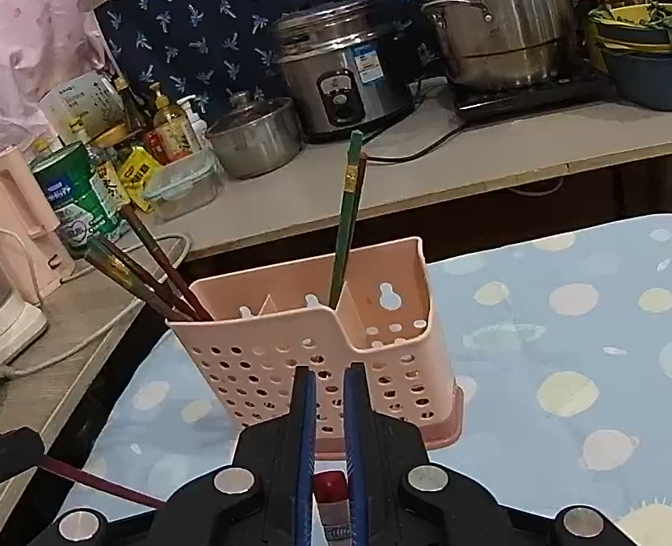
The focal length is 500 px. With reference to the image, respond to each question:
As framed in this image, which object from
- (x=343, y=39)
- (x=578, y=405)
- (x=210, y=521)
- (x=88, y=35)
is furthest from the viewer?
(x=88, y=35)

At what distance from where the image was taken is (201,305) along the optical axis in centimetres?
35.8

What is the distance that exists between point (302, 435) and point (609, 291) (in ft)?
1.349

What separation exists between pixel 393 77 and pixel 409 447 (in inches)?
36.34

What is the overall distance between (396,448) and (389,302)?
27.9 centimetres

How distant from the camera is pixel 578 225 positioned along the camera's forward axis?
2.479 ft

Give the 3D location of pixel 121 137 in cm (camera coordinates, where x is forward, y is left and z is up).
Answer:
(110.3, 51.9, 32.5)

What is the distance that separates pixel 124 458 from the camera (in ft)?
1.475

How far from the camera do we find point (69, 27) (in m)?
1.002

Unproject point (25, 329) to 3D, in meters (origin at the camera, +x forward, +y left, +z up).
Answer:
(0.587, 0.424, -0.081)

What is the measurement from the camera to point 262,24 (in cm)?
110.4

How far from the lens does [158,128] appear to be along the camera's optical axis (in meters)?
1.080

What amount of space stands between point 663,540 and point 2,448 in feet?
1.150

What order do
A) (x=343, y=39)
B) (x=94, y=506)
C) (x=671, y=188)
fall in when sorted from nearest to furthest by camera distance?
(x=94, y=506) → (x=671, y=188) → (x=343, y=39)

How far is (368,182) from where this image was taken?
740 millimetres

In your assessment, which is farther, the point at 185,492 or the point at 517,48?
the point at 517,48

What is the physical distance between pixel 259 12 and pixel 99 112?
0.475m

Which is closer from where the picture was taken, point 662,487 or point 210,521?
point 210,521

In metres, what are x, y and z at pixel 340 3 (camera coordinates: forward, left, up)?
(0.843, -0.009, 0.504)

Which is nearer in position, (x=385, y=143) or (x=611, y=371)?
(x=611, y=371)

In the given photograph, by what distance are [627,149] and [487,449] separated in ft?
1.536

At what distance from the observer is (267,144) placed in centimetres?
92.1

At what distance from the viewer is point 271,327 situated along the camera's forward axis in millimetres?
314
